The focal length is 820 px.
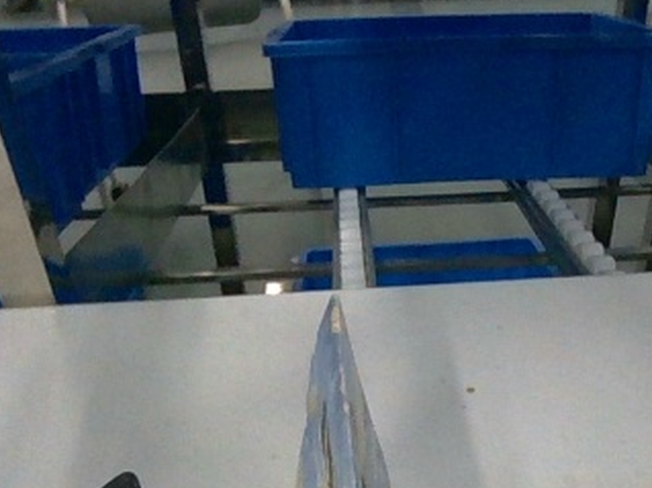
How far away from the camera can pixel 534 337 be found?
511mm

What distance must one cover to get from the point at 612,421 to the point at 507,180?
2.031ft

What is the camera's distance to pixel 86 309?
571 millimetres

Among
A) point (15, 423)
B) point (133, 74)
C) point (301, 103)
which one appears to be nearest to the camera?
point (15, 423)

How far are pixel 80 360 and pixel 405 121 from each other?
1.739ft

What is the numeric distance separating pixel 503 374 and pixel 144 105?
2.846 feet

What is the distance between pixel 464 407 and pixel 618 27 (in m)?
0.768

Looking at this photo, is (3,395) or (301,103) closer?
(3,395)

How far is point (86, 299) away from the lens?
657 mm

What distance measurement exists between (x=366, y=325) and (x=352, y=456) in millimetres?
293

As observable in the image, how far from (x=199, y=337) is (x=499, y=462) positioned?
21.5cm

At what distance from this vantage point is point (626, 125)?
3.074 feet

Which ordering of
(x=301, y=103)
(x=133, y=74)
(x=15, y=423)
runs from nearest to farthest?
(x=15, y=423)
(x=301, y=103)
(x=133, y=74)

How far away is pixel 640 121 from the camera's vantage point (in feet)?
3.068

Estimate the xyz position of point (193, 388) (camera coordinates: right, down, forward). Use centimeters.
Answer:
(-7.8, 8.8, 49.6)

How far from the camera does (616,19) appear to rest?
1081mm

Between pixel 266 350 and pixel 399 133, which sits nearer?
pixel 266 350

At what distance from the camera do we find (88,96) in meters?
0.992

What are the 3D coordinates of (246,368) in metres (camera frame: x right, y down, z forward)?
(-0.048, 0.078, 0.508)

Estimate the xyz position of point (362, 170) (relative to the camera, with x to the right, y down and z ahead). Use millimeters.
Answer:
(46, -85, 970)

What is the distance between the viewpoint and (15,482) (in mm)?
447

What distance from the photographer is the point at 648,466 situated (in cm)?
41.1
